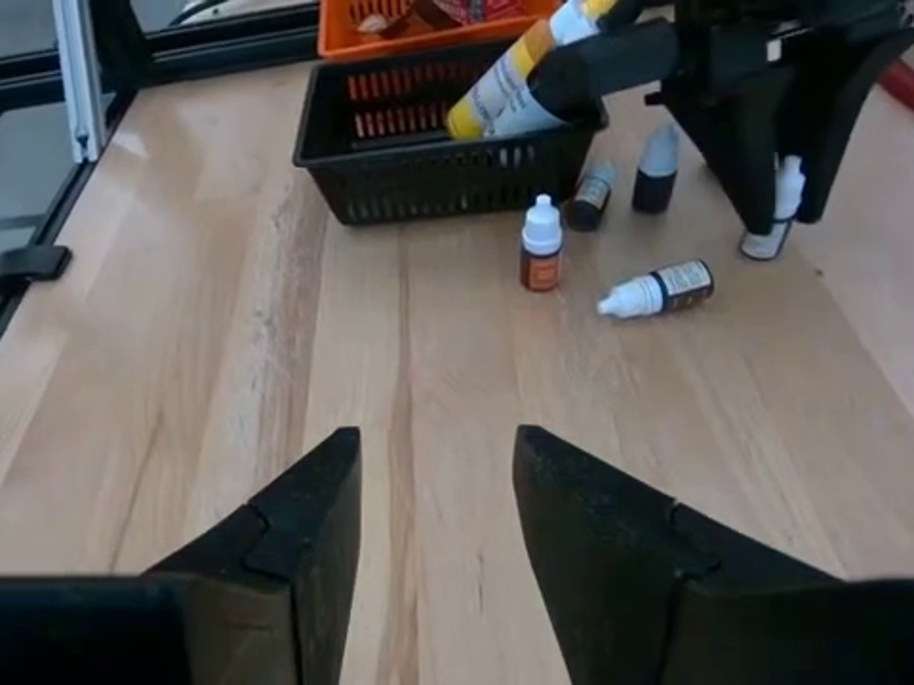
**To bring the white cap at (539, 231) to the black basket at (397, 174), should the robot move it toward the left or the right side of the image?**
Left.

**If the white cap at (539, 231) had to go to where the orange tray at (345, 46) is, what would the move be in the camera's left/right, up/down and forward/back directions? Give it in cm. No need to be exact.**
Left: 10 cm / up: 15 cm / forward: 14 cm.

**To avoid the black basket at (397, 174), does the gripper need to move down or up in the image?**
Down.

